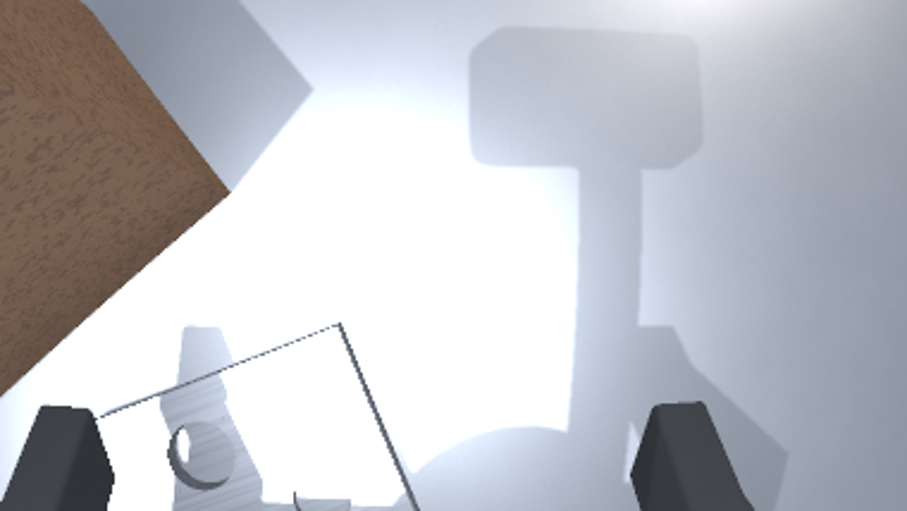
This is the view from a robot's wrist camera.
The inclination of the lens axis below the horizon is 87°.
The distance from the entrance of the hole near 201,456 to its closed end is 7 millimeters.
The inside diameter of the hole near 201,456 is 17 millimeters.
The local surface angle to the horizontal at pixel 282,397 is 0°.
